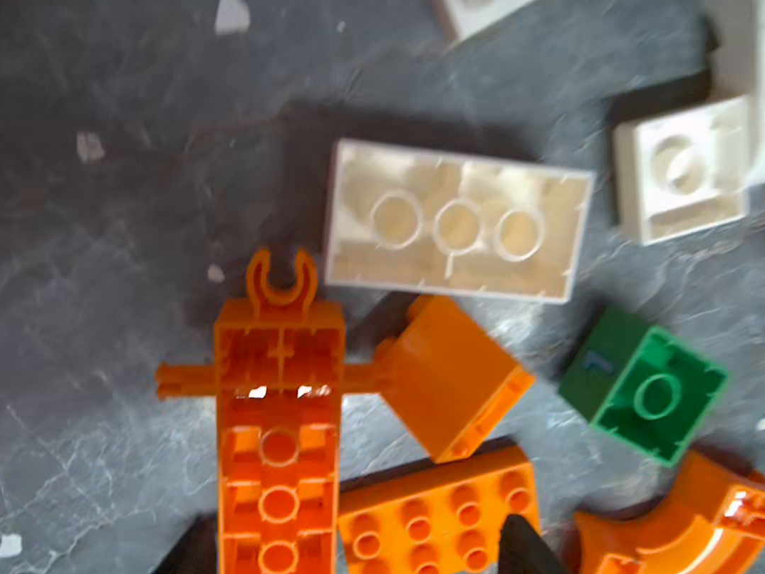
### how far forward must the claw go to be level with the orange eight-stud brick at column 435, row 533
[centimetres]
Looks like 3.9 centimetres.

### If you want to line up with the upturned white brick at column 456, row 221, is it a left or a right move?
The upturned white brick at column 456, row 221? right.

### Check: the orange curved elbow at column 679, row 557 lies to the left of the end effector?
nope

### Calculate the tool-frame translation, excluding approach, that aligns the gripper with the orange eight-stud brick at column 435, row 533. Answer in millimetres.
You'd move 25 millimetres right and 52 millimetres down.

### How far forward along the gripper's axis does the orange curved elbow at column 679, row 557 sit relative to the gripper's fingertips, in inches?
1.6 inches from the fingertips.

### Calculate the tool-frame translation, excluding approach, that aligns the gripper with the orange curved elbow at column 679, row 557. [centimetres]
It's 11.0 centimetres right and 6.7 centimetres down.

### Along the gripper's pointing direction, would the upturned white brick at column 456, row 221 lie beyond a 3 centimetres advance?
yep

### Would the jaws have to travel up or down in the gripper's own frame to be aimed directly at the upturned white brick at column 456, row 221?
It's up.

